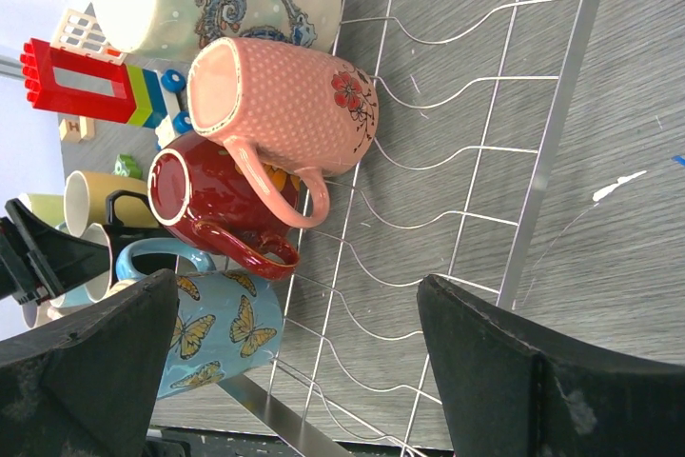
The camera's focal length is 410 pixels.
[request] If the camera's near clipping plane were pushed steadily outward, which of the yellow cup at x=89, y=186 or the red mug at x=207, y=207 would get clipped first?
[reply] the red mug
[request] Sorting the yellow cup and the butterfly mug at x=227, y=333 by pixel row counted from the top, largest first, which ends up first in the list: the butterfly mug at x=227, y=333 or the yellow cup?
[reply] the butterfly mug
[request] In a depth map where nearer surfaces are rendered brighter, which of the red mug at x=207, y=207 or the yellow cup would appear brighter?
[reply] the red mug
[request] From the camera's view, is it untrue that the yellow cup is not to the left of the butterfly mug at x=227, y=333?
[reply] yes
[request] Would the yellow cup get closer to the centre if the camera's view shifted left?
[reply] yes
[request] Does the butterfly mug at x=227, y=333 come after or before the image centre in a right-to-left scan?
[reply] after
